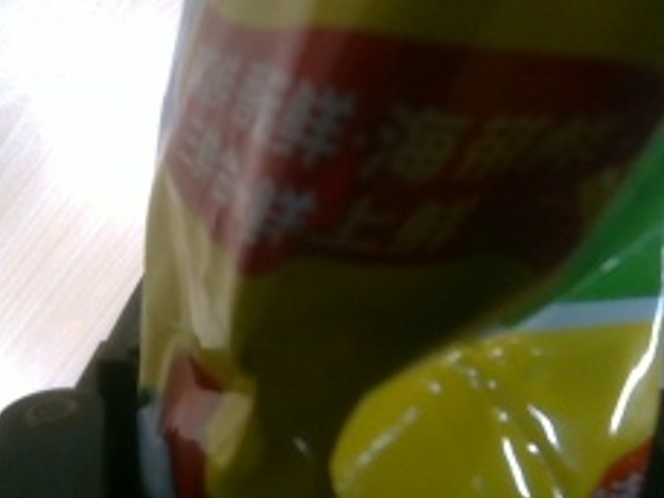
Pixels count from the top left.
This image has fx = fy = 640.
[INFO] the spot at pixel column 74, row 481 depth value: 0.063 m
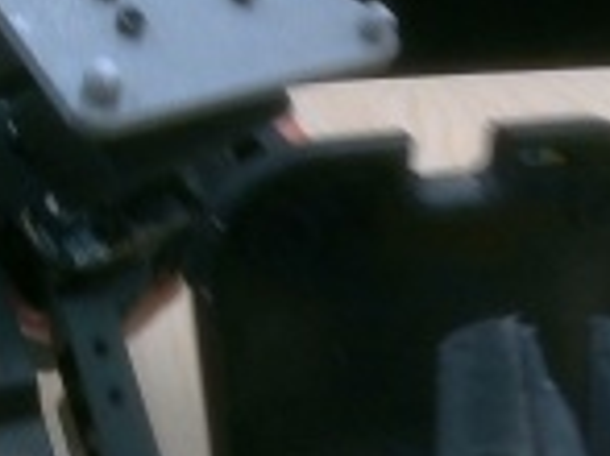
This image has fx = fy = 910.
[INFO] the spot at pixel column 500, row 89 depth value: 0.518 m
